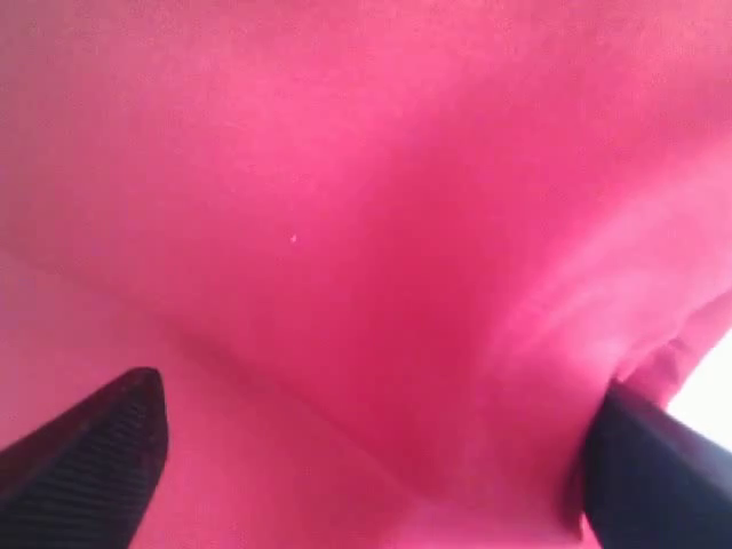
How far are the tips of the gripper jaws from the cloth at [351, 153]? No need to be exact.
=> I estimate 2 inches.
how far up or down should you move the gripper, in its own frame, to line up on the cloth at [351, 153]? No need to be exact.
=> Go 2 inches up.
